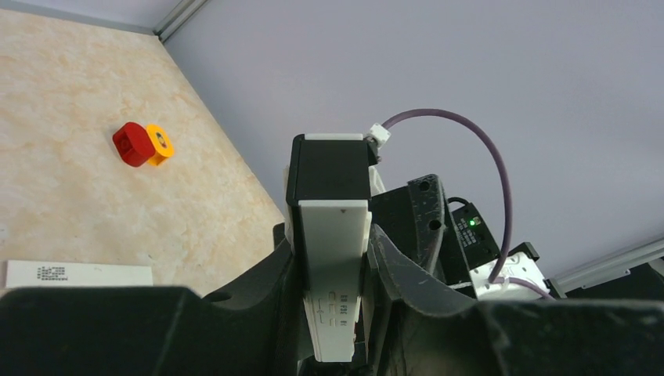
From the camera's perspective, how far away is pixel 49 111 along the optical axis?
45.2 cm

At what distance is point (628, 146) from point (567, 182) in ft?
0.430

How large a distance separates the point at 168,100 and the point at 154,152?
202 millimetres

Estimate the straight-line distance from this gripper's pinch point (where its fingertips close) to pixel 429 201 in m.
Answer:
0.102

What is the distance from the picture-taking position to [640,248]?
0.749 metres

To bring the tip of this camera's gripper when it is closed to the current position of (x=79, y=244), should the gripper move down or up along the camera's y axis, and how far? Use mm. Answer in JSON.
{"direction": "down", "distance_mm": 48}

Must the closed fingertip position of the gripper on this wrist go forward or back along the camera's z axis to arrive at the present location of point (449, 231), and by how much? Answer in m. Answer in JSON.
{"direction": "forward", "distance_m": 0.082}

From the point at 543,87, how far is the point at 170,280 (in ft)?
2.545

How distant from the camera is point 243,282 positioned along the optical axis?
8.5cm

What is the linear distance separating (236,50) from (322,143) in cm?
80.2

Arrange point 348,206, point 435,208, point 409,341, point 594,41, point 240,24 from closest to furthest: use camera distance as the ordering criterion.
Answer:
point 409,341, point 348,206, point 435,208, point 594,41, point 240,24

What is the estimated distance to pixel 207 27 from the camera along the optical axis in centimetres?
79.9

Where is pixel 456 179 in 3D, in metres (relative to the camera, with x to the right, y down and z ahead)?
(0.276, -0.019, 0.787)

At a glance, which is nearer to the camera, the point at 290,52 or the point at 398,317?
the point at 398,317

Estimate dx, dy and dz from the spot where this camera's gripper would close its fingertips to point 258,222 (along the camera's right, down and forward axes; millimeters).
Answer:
(-172, 56, 581)

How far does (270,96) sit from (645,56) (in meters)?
0.775

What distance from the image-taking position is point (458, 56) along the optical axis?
709 millimetres

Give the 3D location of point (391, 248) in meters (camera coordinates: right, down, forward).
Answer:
(0.018, 0.021, 0.115)

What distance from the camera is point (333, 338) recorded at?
154mm

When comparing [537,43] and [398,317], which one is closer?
[398,317]

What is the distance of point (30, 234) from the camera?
1.188 feet

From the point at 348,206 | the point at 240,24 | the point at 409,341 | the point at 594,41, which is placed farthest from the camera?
the point at 240,24

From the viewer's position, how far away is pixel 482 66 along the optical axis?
2.315 feet

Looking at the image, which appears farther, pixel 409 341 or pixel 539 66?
pixel 539 66

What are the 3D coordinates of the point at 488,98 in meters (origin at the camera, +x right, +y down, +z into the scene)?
(0.323, -0.192, 0.722)

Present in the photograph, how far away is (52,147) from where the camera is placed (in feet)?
1.409

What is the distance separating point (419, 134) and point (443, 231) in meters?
0.590
